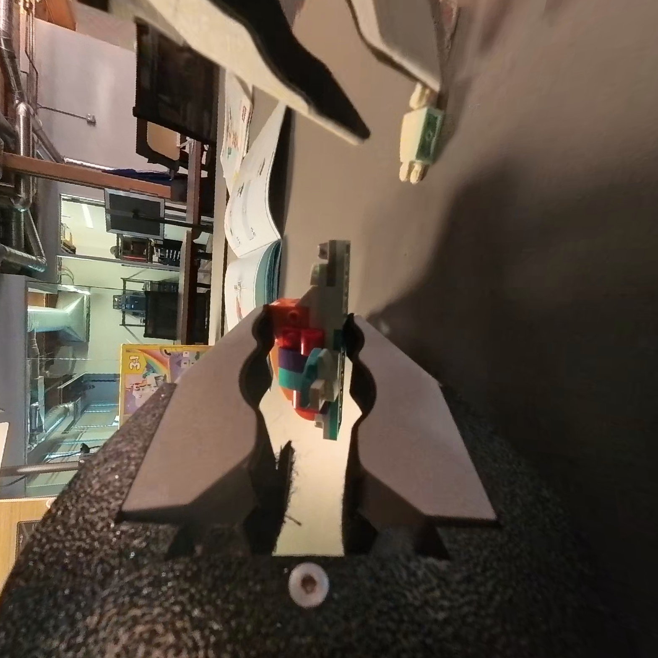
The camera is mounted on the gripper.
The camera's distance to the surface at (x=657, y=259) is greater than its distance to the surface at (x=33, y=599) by 27 mm.
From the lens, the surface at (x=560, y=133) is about 91 mm away.
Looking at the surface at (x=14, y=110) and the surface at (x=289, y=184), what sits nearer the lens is the surface at (x=289, y=184).
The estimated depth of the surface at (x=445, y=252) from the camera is 121 mm.
